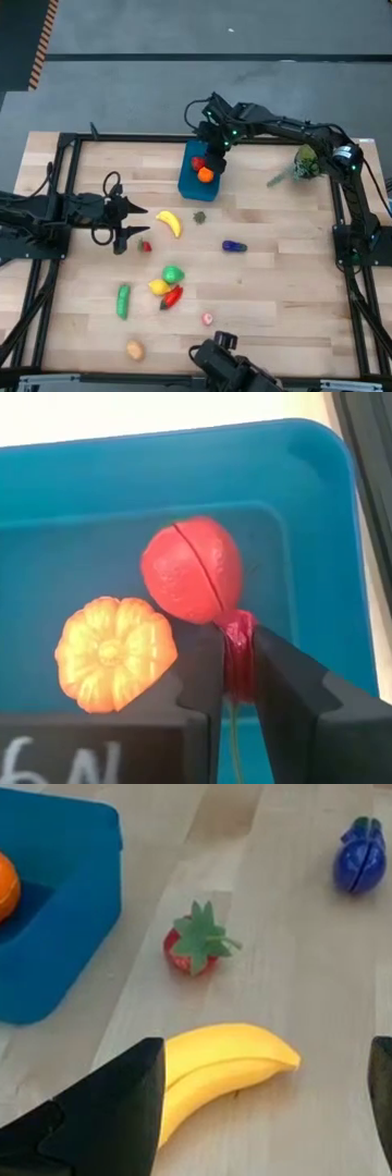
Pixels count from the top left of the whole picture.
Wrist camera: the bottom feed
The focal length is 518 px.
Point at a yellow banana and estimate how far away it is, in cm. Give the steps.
Location: (219, 1073)
Endpoints: (189, 1031), (225, 1094)
Apparent span = sqrt((225 - 189)**2 + (1094 - 1031)**2) = 73 px
True span ~ 3.1 cm
Depth = focal length * true span / apparent span = 518 * 3.1 / 73 = 22.0 cm
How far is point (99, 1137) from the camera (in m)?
0.07
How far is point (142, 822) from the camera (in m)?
0.41
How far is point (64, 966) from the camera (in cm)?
27.4
